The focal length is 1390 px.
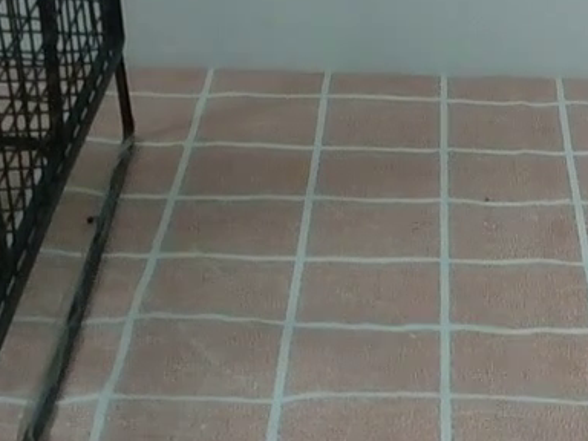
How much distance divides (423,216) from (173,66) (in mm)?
162

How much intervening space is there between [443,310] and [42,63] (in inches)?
6.15

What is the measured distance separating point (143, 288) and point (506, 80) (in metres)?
0.203

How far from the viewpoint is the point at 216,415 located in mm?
398

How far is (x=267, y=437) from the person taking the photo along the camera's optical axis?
1.276 feet

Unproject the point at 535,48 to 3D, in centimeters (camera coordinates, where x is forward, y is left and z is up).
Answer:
(59.0, -10.2, 7.4)

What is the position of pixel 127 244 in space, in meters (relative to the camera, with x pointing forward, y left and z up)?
(0.482, 0.056, -0.008)

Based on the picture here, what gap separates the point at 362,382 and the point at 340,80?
20.8 centimetres

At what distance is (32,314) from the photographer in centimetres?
44.4

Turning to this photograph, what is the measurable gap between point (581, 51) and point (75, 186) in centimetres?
22.0

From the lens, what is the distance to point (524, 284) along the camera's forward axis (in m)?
0.452

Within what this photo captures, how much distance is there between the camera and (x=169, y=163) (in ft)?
1.739

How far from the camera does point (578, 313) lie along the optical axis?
43.6 cm

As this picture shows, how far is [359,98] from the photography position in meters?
0.572

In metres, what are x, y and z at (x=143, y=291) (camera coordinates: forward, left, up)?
(0.457, 0.048, -0.023)

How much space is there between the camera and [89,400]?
406mm

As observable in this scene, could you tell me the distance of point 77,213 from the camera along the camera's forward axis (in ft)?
1.636
